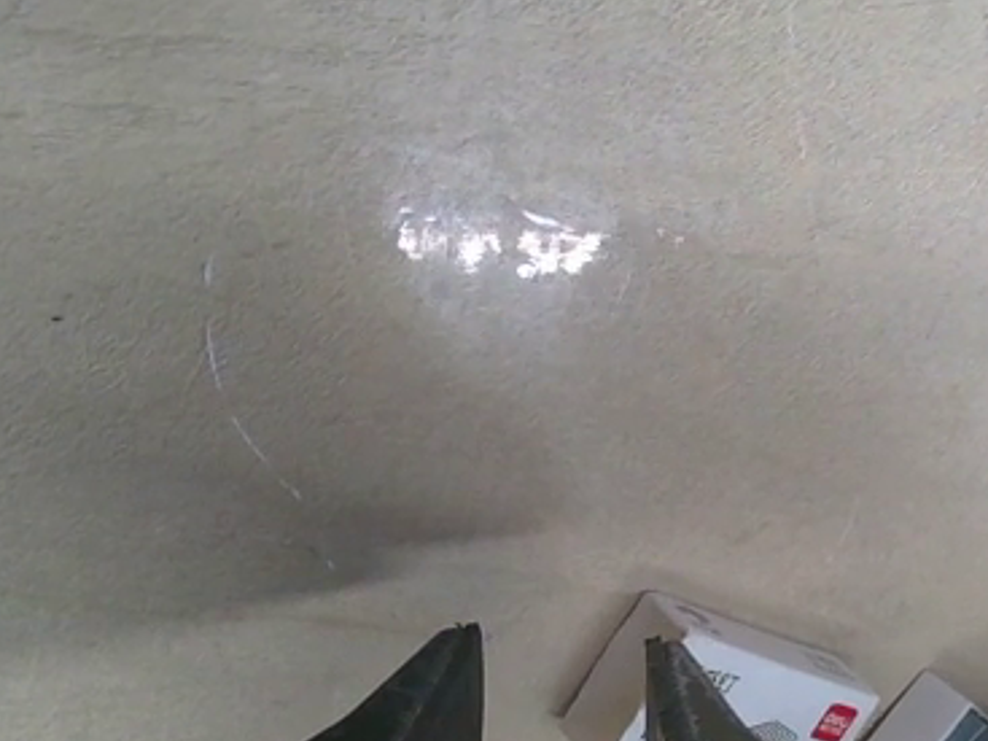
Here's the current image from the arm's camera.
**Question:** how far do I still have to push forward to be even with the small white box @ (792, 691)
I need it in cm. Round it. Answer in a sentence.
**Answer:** In the pointing direction, the distance still to close between the jaws and the small white box @ (792, 691) is 2 centimetres.

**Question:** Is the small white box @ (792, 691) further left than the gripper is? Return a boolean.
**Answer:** false

